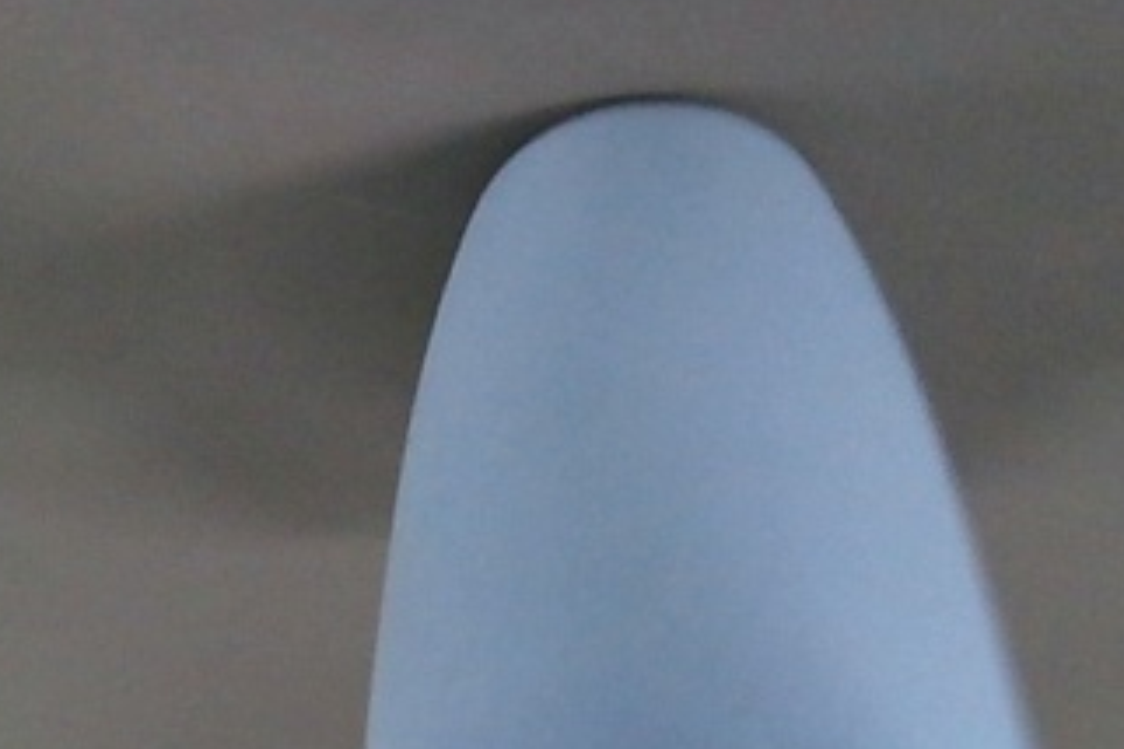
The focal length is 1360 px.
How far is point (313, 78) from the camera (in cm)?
17.8
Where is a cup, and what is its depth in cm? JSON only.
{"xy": [691, 596], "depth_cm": 13.0}
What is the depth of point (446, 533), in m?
0.152
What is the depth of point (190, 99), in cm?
18.1
